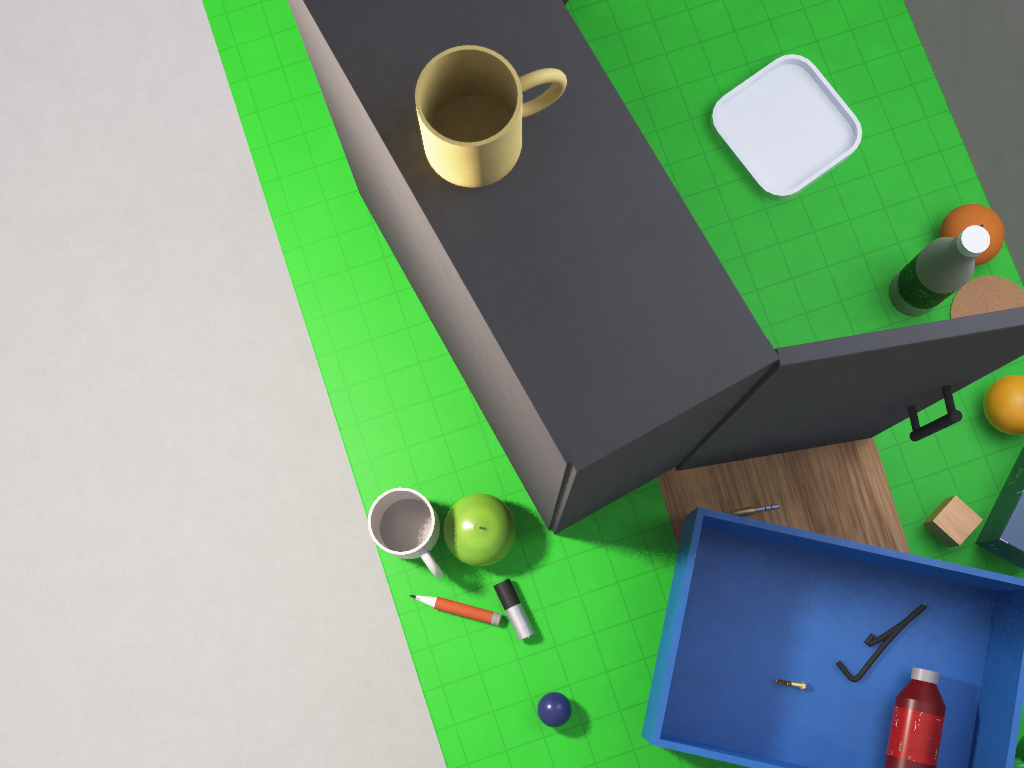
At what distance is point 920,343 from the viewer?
38.18 inches

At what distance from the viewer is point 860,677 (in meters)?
1.557

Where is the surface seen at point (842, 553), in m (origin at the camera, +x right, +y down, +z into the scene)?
(0.380, 0.195, 1.548)

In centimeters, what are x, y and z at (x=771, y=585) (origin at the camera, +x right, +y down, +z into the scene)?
(30.5, 23.7, 158.2)

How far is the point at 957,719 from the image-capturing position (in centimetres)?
155.4

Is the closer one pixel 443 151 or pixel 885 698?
pixel 443 151

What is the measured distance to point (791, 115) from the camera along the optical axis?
5.532ft

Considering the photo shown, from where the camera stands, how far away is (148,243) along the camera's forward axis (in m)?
2.478

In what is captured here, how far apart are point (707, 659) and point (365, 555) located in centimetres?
94.1

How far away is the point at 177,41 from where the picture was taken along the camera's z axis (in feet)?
8.361

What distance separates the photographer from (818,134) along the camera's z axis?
5.517ft

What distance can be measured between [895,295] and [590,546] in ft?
1.562

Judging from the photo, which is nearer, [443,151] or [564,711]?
[443,151]

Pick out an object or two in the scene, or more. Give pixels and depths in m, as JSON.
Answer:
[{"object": "marker", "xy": [461, 609], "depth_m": 1.568}, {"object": "block", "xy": [952, 521], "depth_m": 1.557}]

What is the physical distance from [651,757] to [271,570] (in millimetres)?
1010

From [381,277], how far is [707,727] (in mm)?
661

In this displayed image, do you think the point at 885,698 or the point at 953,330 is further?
the point at 885,698

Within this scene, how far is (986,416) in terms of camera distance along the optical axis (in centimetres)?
159.4
